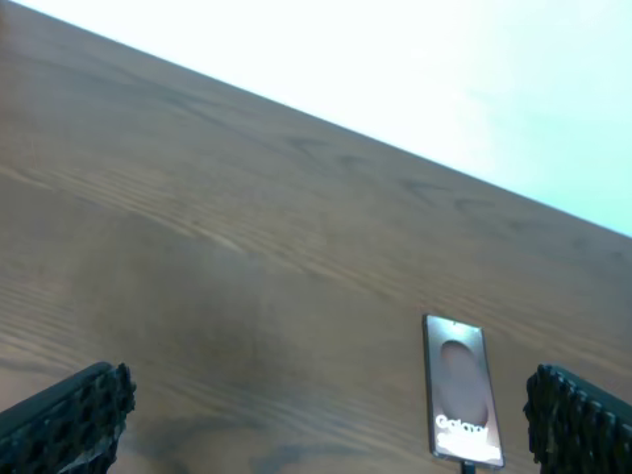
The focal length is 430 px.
Query: In the direction the fingers point, how far is the phone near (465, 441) ahead of the jaws, in mm? Reply in plain English.
Result: Roughly 219 millimeters.
Query: Tell me how to nudge the arm so it's aiming right at the phone. Give it in mm. Reply in plain English.
Result: Shift it 134 millimeters to the right and 294 millimeters down.
